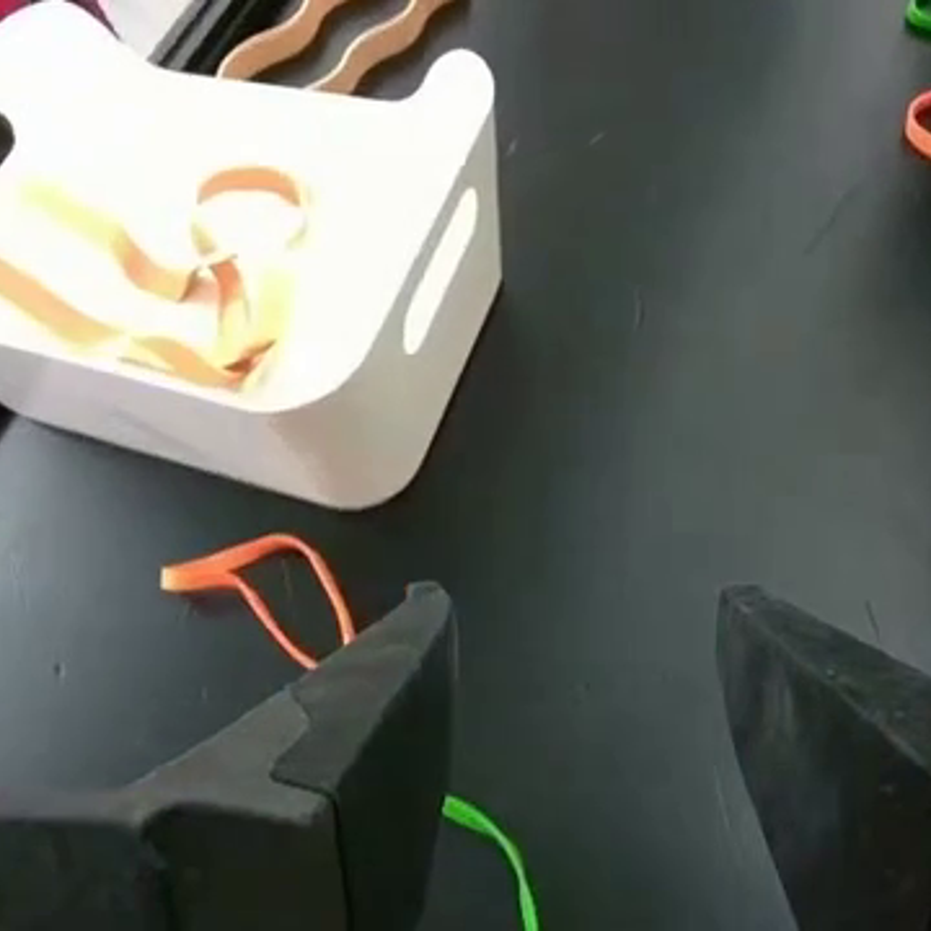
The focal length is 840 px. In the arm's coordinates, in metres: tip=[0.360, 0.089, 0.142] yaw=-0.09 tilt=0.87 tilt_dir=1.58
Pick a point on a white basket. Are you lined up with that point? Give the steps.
White basket: at (130, 128)
Where the gripper would land, going straight down: (616, 795)
Offset right in the image ≈ -0.169 m
Offset up in the image ≈ 0.236 m
Image right, in the arm's axes = (cos(yaw), sin(yaw)) = (cos(-0.09), sin(-0.09)) = (0.996, -0.090)
Image up, in the arm's axes = (-sin(yaw), cos(yaw)) = (0.090, 0.996)
Move = offset right * image right + offset up * image up = -0.169 * (0.996, -0.090) + 0.236 * (0.090, 0.996) = (-0.147, 0.250) m
New position = tip + move = (0.360, 0.089) + (-0.147, 0.250) = (0.213, 0.339) m
Distance to move = sqrt((-0.147)^2 + 0.250^2) = 0.290 m
Lined up (within 0.02 m)? 0.290 >= 0.02, so no
